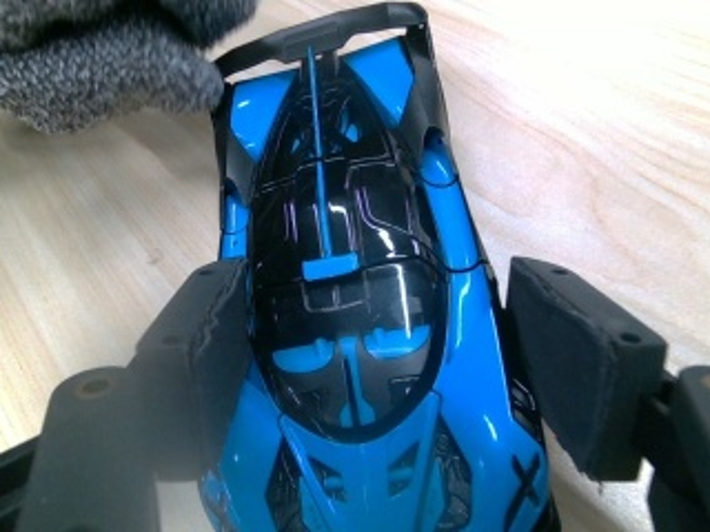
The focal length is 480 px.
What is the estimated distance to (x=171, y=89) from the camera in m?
0.126

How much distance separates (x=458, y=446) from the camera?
87 millimetres

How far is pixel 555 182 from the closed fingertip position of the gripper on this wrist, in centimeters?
6.6

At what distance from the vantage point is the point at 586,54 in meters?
0.161

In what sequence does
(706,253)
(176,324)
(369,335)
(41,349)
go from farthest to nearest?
1. (41,349)
2. (706,253)
3. (369,335)
4. (176,324)

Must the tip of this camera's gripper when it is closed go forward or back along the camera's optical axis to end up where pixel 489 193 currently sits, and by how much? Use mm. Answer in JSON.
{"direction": "forward", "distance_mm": 29}

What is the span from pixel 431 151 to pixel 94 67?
0.084 metres

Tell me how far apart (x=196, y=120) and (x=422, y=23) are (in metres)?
0.099

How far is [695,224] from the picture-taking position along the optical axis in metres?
0.124

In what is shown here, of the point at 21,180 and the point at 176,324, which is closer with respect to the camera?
the point at 176,324

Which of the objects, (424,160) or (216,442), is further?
(424,160)

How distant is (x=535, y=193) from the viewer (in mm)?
138

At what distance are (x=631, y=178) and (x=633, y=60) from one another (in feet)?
0.156

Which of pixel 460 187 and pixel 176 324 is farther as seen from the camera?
pixel 460 187

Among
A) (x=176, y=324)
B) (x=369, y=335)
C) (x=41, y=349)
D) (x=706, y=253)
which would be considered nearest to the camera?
(x=176, y=324)

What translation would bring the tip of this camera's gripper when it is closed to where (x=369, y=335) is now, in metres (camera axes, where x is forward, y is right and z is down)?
(-0.015, -0.001, 0.008)

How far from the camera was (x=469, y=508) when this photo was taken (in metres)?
0.084

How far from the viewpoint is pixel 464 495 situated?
0.279 ft

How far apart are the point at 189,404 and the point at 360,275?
0.153 ft

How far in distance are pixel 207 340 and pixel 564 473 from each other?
80 millimetres

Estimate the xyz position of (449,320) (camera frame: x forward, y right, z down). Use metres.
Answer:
(0.095, 0.018, 0.011)

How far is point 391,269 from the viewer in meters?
0.102

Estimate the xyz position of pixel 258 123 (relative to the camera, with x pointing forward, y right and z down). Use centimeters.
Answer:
(13.2, -2.7, -4.0)

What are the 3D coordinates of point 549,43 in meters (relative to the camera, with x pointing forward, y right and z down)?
(0.166, 0.066, -0.076)

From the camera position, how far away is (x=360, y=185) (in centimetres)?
11.2

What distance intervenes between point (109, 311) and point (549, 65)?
16.3 centimetres

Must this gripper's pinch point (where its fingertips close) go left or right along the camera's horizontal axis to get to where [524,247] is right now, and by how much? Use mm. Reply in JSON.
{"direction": "right", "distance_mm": 41}
